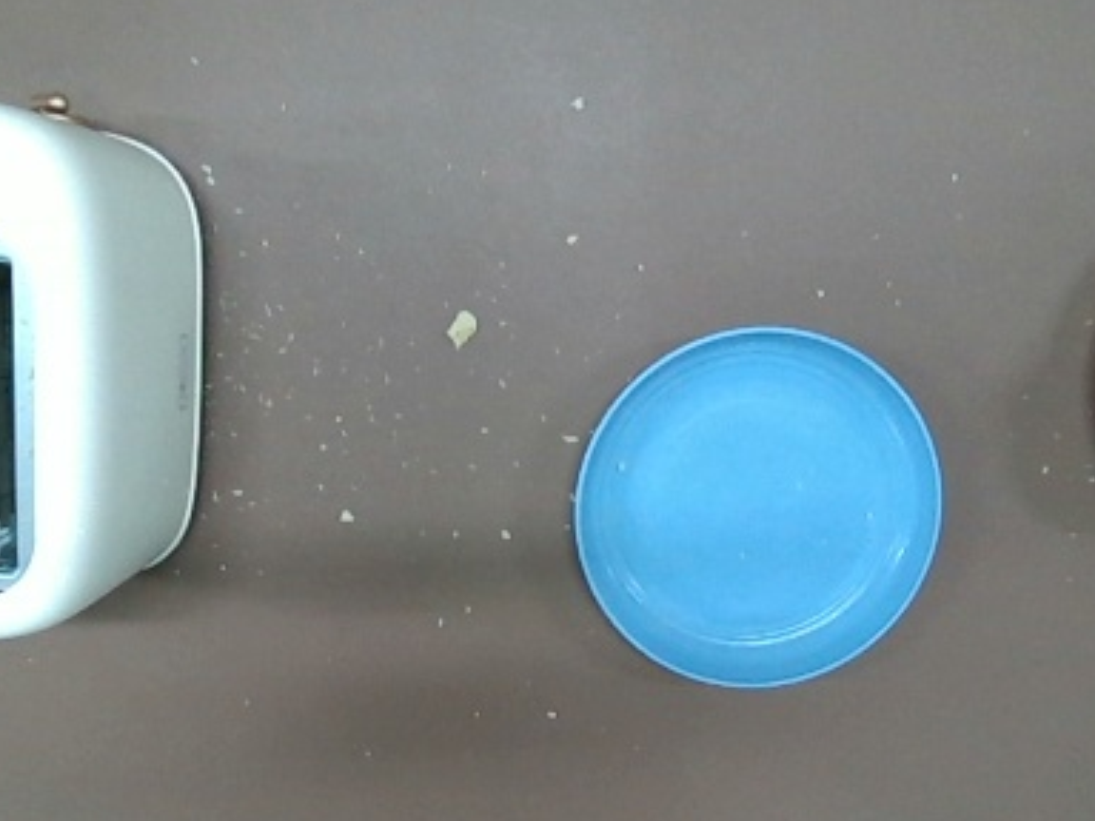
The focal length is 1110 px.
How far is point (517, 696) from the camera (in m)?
0.642
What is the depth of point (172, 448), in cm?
56.0
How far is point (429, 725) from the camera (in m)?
0.646
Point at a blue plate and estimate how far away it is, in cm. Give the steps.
Location: (759, 477)
Endpoints: (577, 507), (939, 507)
Apparent size = 939 - 577 = 362 px
Real size: about 19.8 cm
Distance from the camera = focal length * real size / apparent size = 1110 * 19.8 / 362 = 60.7 cm
